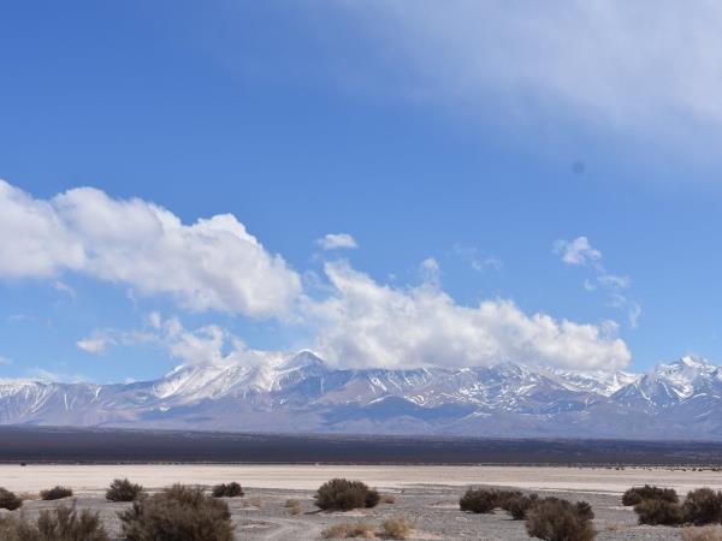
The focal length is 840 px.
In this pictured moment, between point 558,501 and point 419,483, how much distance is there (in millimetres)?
37172

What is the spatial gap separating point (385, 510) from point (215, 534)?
55.1 ft

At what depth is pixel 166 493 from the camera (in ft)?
79.8

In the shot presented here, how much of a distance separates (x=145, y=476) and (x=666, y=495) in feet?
175

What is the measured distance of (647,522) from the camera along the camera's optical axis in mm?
28641

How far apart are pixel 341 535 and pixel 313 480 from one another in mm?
48225

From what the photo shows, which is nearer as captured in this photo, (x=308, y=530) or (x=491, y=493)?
(x=308, y=530)

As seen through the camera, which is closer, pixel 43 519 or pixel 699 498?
pixel 43 519

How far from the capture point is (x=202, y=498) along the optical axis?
2350cm

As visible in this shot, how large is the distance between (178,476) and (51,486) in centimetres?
1649

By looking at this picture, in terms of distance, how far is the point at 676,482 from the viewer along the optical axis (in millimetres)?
70812

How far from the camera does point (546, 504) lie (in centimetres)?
2422

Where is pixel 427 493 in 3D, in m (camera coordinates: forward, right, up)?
(49.94, 3.97, -13.27)

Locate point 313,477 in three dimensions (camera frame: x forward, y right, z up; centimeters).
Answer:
(7406, -419, -1830)

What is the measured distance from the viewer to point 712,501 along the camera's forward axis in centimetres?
2872

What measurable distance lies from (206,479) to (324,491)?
41.1m

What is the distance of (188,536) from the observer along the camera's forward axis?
58.5ft

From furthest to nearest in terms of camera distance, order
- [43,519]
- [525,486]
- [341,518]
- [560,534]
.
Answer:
[525,486] → [341,518] → [560,534] → [43,519]

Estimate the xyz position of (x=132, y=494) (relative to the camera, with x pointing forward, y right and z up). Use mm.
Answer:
(38156, -10355, -10191)

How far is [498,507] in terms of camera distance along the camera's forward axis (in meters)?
35.6

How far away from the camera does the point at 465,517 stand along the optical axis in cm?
3144

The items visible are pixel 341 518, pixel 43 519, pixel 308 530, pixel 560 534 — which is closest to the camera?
pixel 43 519
